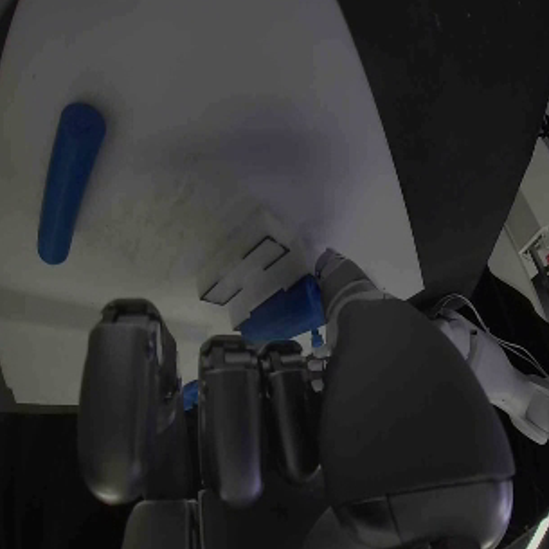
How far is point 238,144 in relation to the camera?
9.1 centimetres

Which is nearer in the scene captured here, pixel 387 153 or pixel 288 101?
pixel 288 101

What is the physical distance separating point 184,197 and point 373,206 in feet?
0.350

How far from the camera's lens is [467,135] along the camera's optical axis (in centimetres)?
11.0

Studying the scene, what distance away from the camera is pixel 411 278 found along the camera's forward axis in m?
0.253

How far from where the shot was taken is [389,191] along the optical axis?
135 millimetres

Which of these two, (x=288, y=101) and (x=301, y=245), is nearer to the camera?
(x=288, y=101)

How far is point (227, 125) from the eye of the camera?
0.273 ft

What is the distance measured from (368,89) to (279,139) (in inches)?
1.54

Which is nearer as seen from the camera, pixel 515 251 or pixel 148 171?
pixel 148 171

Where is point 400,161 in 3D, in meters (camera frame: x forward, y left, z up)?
(0.118, -0.067, 0.052)

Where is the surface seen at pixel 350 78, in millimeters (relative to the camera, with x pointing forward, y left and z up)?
(80, -26, 61)

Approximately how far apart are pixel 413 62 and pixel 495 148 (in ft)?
0.359

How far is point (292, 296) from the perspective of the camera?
0.470 feet

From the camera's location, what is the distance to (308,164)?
10.7cm

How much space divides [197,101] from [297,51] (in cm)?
3.5

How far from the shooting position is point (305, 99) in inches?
3.27

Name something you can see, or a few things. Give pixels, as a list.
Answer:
- white board [184,47]
- blue peg [69,180]
